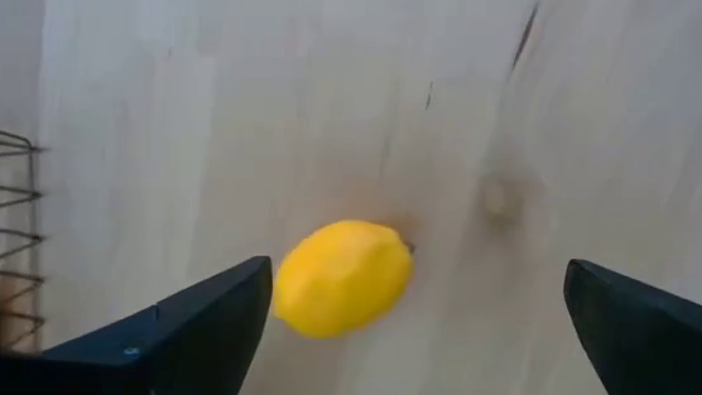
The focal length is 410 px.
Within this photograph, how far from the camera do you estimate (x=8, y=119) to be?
0.738ft

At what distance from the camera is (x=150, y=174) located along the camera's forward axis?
0.222 meters

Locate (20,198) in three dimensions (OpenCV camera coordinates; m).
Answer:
(-0.182, 0.001, 0.232)

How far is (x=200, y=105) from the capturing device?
0.212 metres

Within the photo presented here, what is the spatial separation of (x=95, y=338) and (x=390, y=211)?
0.523ft

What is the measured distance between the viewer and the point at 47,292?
0.241m

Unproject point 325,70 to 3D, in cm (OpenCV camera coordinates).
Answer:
(-1.2, -6.2, 20.2)

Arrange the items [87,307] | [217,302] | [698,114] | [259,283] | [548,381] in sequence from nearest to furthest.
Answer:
1. [217,302]
2. [259,283]
3. [698,114]
4. [548,381]
5. [87,307]

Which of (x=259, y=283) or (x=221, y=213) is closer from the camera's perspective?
(x=259, y=283)

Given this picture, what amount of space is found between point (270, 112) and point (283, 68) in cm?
2.3

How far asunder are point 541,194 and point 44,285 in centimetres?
28.0

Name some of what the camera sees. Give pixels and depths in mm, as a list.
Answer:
- lemon (344,277): 176 mm

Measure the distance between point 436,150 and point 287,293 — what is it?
9.9 centimetres

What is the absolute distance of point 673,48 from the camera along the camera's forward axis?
183 mm

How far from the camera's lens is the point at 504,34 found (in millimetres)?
190

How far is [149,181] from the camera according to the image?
0.222 meters

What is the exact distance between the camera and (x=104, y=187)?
0.741ft

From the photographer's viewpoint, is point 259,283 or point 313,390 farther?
point 313,390
